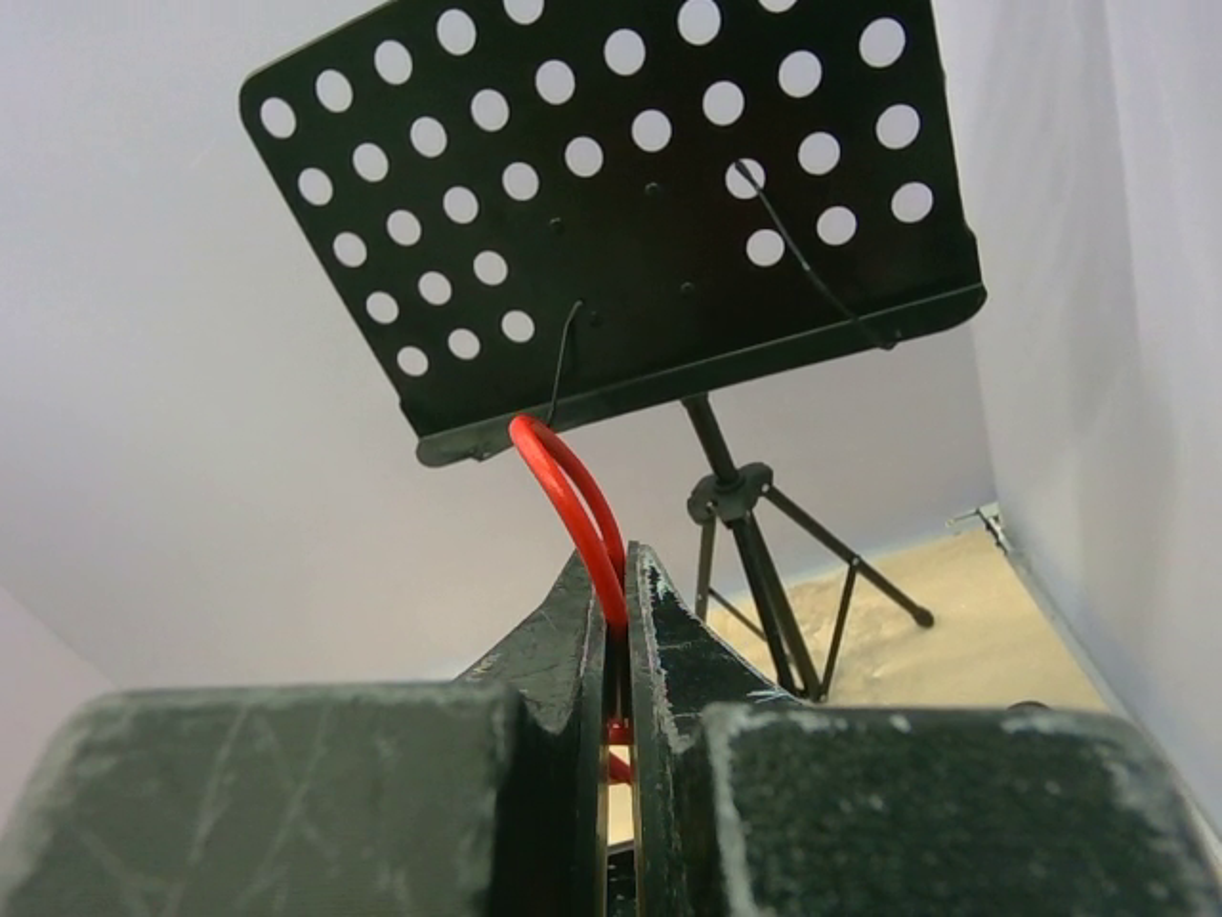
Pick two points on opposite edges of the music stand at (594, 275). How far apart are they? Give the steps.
Real size ≈ 41.5 cm
Opposite edges: (329, 275), (978, 275)
Size in pixels = 978 − 329 = 649 px
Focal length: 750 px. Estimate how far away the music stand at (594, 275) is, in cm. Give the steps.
Distance from the camera = focal length × real size ÷ size in pixels = 750 × 41.5 ÷ 649 = 48.0 cm
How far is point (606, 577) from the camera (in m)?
0.111
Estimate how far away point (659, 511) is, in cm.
89.8
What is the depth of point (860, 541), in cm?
92.7
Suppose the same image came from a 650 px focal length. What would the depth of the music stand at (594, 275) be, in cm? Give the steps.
Distance from the camera = focal length × real size ÷ size in pixels = 650 × 41.5 ÷ 649 = 41.6 cm
